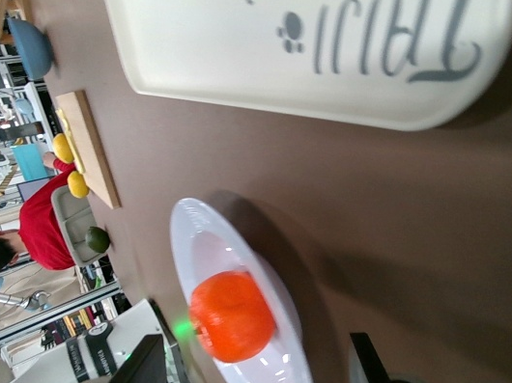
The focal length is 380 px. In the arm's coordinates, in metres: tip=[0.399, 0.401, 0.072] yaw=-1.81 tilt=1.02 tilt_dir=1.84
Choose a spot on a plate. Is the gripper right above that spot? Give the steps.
Plate: pixel (186, 240)
Spot straight below the gripper: (372, 276)
Error right in the picture ~ -0.187 m
Error up in the picture ~ -0.072 m (measured in the arm's xy plane; from this camera angle, the point appears above the landing spot)
Picture right, in the arm's axes = (cos(yaw), sin(yaw)) = (cos(-1.81), sin(-1.81)) = (-0.237, -0.972)
Picture up, in the arm's axes = (-sin(yaw), cos(yaw)) = (0.972, -0.237)
Move = error right * picture right + error up * picture up = -0.187 * (-0.237, -0.972) + (-0.072) * (0.972, -0.237) = (-0.026, 0.199) m
Goal = tip + move = (0.399, 0.401) + (-0.026, 0.199) = (0.373, 0.600) m
Distance to move = sqrt((-0.026)**2 + 0.199**2) = 0.201 m
Lined up (within 0.02 m)? 0.201 >= 0.02, so no
